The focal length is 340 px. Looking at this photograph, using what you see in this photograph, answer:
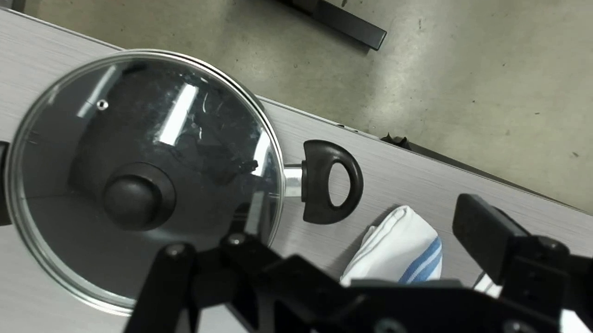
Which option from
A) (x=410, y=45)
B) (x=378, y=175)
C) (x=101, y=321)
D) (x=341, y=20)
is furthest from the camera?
(x=410, y=45)

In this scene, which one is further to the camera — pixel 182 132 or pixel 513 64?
pixel 513 64

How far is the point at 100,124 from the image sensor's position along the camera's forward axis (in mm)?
322

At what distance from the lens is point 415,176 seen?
42.8cm

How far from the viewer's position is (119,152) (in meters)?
0.324

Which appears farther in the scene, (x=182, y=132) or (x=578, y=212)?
(x=578, y=212)

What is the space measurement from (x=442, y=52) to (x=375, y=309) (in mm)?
1442

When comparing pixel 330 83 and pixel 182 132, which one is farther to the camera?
pixel 330 83

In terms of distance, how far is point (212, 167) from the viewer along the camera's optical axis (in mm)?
334

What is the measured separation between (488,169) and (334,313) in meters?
1.594

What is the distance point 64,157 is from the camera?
328 mm

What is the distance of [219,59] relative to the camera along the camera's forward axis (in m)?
1.336

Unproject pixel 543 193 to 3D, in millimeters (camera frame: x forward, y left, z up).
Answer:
(1481, -1075, -112)

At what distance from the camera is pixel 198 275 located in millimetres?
104

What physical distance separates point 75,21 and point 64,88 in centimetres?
128.8

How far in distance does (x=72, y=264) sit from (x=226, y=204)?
0.564ft

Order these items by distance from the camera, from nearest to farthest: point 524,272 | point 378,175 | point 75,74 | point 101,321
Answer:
point 524,272, point 75,74, point 378,175, point 101,321

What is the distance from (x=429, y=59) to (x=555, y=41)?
493 millimetres

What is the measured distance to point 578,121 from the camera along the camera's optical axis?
4.600 ft

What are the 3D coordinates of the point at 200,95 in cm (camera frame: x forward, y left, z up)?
(32.1, 9.0, 6.8)

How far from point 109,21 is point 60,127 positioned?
123.4cm

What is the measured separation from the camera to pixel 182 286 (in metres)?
0.092

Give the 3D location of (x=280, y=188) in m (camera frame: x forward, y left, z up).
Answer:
(0.334, 0.015, -0.020)
